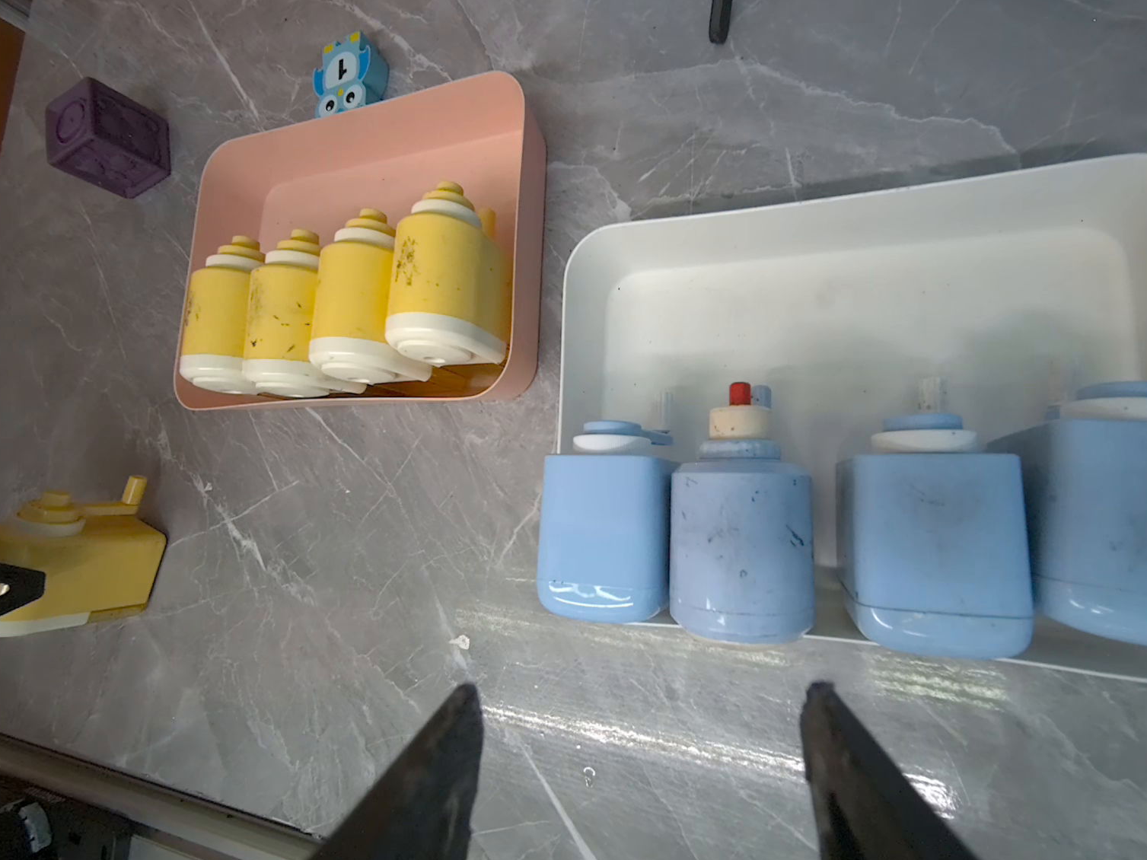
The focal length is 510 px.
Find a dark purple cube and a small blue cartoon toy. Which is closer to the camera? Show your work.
Dark purple cube: at (107, 140), depth ≈ 41.5 cm
Small blue cartoon toy: at (351, 83), depth ≈ 37.5 cm
Depths: 37.5 < 41.5
Closer: small blue cartoon toy
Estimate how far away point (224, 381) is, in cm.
29.0
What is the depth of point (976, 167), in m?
0.258
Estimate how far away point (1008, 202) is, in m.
0.229
